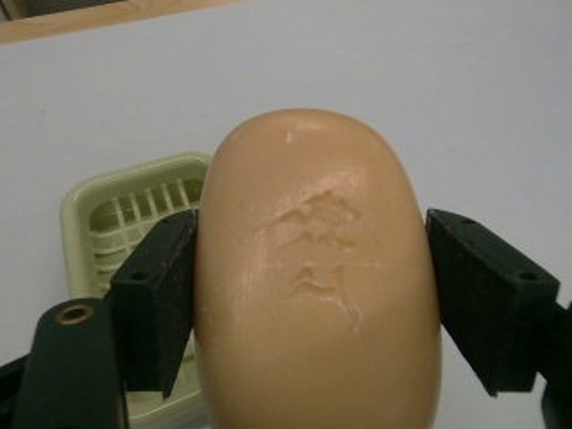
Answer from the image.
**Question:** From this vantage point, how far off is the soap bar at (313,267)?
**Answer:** About 7.9 cm.

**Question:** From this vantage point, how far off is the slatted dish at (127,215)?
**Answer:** About 20.3 cm.

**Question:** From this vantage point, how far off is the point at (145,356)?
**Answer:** About 6.8 cm.

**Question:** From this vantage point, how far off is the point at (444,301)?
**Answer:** About 8.8 cm.

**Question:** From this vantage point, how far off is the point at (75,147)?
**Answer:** About 24.5 cm.

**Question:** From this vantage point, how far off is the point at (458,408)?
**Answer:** About 17.9 cm.

